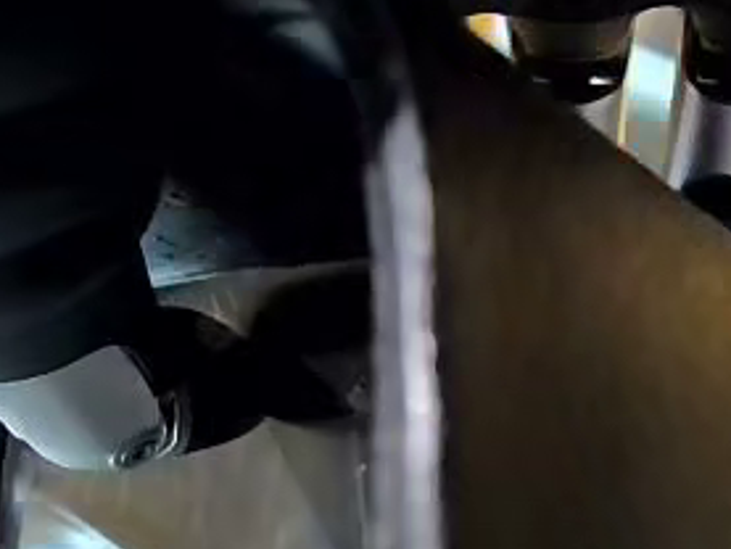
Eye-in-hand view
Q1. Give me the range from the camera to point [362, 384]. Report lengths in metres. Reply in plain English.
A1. It's roughly 0.113 m from the lens.

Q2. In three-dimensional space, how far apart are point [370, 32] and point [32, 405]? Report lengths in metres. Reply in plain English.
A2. They're about 0.060 m apart.

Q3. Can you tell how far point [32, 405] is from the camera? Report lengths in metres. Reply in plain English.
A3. Point [32, 405] sits about 0.098 m away.

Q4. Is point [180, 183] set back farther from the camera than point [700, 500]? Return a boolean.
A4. True

